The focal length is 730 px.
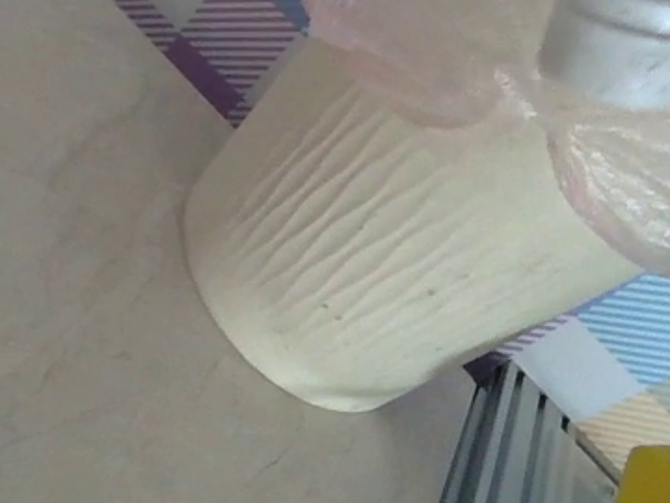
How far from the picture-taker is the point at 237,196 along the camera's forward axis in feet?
1.487

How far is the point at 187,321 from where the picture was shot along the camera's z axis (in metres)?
0.459

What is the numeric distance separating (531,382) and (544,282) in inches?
13.66

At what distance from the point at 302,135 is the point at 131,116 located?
0.620 feet

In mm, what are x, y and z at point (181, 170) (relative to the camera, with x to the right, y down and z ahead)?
(-116, -61, 541)

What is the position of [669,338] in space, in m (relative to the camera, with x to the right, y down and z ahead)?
(0.278, 0.071, 0.654)

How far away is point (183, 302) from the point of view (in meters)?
0.467

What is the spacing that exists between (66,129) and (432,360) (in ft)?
0.935

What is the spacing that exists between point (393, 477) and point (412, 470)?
0.078 ft

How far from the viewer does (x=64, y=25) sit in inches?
21.39

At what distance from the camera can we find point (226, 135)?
607 mm

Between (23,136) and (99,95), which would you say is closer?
(23,136)

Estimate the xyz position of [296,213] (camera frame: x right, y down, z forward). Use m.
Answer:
(-0.022, -0.022, 0.418)

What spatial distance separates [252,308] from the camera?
1.486 ft

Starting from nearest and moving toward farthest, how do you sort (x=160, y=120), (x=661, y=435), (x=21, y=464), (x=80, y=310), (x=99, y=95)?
(x=21, y=464), (x=80, y=310), (x=99, y=95), (x=160, y=120), (x=661, y=435)

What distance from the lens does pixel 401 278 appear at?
0.400 m

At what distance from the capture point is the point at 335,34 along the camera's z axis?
0.360m

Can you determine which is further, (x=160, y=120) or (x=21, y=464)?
(x=160, y=120)

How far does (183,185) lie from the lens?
0.532 metres

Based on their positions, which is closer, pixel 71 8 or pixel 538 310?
pixel 538 310

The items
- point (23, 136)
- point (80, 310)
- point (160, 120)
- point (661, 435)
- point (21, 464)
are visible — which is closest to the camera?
point (21, 464)

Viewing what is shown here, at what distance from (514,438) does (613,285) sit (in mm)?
267

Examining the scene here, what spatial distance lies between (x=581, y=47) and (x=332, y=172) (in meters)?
0.142
